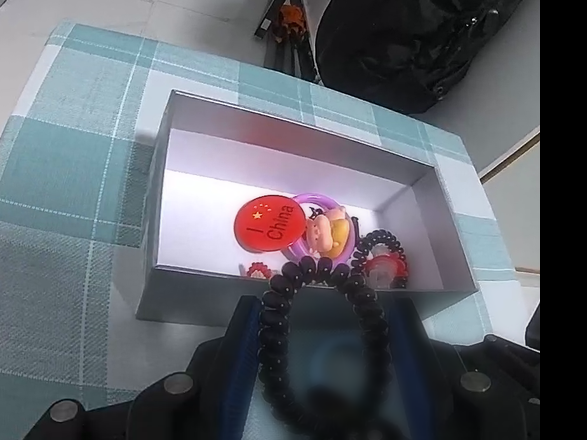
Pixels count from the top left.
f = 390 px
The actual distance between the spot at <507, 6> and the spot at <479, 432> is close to 53.8 cm.
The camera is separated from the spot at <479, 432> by 5.9 cm.
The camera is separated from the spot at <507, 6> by 39.2 cm.
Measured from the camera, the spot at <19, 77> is 69.2 cm away.
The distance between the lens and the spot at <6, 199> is 17.7 cm.
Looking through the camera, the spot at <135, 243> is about 20.3 cm away.
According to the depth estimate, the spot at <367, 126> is 35.5 cm from the camera.
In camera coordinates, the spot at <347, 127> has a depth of 34.0 cm.
